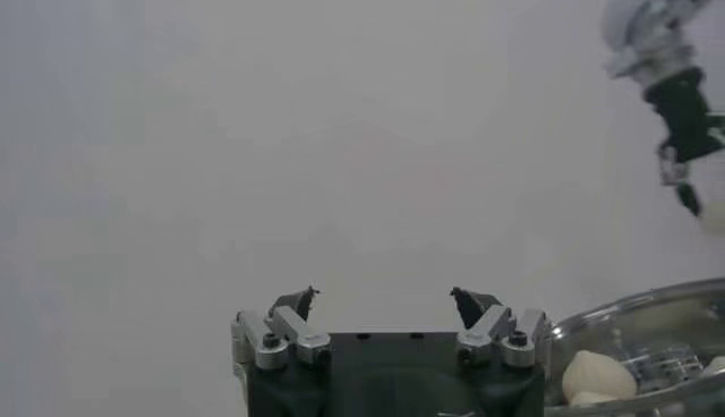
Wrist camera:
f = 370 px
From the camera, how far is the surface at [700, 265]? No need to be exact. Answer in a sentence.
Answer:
The surface at [700, 265] sits about 78 cm away.
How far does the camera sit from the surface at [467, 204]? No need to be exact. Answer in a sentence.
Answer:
That's 75 cm.
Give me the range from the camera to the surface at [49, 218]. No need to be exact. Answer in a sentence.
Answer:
The depth is 68 cm.
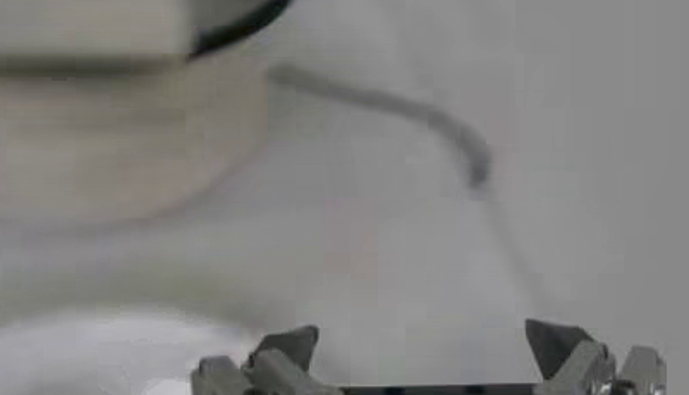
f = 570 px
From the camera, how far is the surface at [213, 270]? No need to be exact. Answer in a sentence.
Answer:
The surface at [213, 270] sits about 39 cm away.
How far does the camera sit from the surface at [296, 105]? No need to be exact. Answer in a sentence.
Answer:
That's 50 cm.
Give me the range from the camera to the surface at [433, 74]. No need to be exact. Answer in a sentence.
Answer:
The depth is 57 cm.
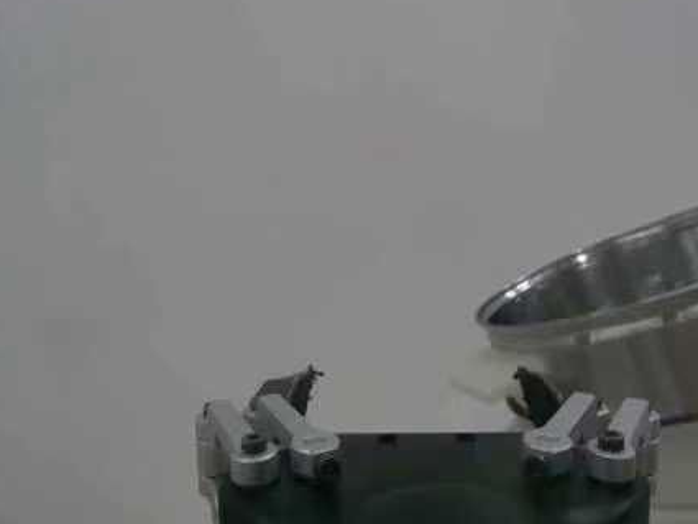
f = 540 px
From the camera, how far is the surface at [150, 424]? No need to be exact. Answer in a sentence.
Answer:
The surface at [150, 424] sits about 70 cm away.
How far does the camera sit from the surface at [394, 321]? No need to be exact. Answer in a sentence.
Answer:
That's 72 cm.
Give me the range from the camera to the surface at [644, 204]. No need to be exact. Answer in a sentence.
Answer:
The depth is 78 cm.
